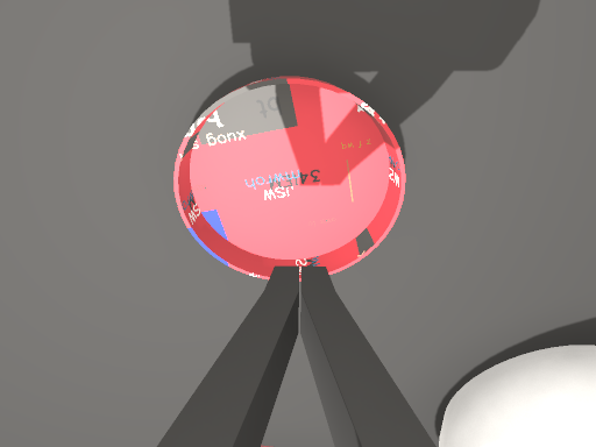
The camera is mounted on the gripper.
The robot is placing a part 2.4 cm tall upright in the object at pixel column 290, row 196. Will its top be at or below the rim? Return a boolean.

False

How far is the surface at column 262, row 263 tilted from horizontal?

79 deg.

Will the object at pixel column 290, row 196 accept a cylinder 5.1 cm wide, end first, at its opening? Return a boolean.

True

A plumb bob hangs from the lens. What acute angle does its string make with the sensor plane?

55 deg.

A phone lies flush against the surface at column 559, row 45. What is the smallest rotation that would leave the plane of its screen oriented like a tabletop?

0 deg.

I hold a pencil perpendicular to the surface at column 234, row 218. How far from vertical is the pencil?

0 deg.

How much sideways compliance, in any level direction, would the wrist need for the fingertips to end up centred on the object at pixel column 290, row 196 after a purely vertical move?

0.6 cm.

